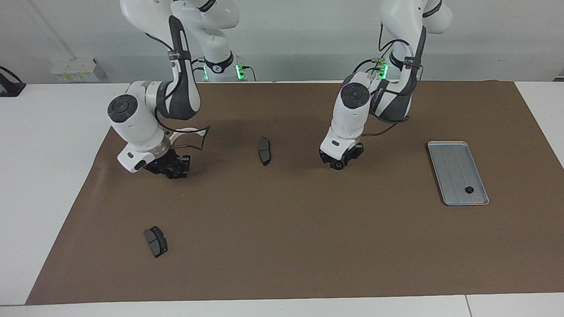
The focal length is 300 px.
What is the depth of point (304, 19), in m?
1.715
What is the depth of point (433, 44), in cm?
188.4
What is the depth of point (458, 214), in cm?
91.9
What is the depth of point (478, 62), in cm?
202.2
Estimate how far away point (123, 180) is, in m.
0.965
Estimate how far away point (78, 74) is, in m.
1.850
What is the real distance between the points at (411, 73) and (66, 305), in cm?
104.6
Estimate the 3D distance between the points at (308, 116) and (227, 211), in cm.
45.2
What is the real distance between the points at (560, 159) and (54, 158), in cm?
172.4
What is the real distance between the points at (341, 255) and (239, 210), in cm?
32.8
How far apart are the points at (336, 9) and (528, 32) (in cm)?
120.1
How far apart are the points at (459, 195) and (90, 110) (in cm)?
134.4
